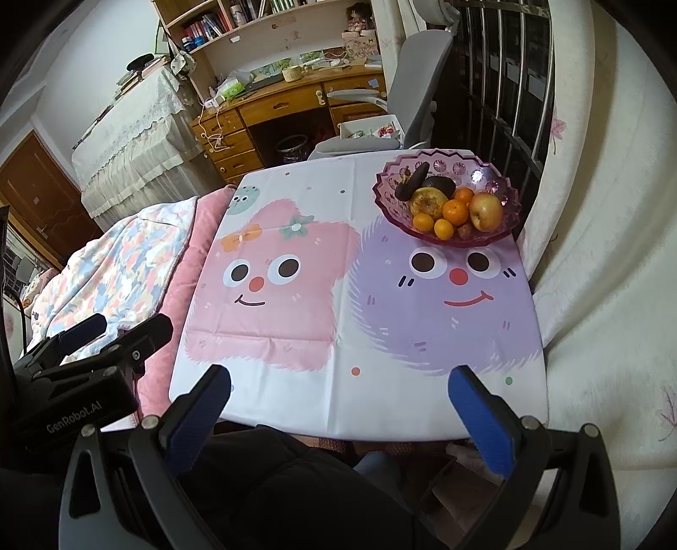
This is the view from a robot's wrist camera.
larger camera distance point (184, 416) or the table @ (296, 402):
The table @ (296, 402).
measured depth of the apple @ (485, 212):
13.5 inches.
the yellowish fruit @ (427, 202)-the grey office chair @ (406, 97) closer to camera:
The yellowish fruit.
camera-to-point (191, 170) distance:
52.8 inches.
